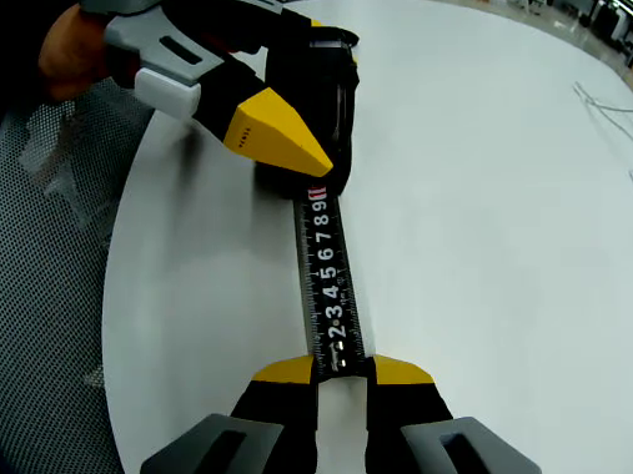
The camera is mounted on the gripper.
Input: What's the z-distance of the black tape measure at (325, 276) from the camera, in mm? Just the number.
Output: 120
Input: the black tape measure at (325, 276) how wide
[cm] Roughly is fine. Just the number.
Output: 2
